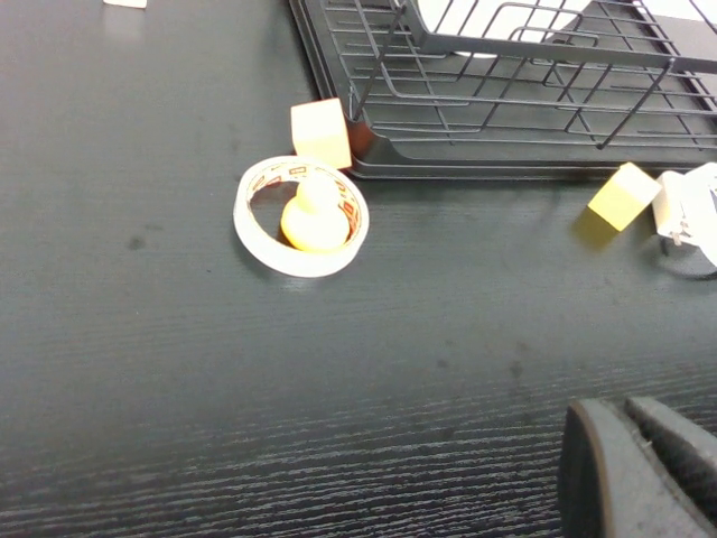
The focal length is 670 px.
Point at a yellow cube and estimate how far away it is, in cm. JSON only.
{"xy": [631, 189], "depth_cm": 56.4}
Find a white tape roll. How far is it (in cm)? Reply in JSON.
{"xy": [275, 170], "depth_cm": 49.7}
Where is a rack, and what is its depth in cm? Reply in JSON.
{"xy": [404, 111], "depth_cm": 55.9}
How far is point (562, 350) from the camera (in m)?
0.488
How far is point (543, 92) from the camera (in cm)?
64.2
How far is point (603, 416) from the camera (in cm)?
10.2
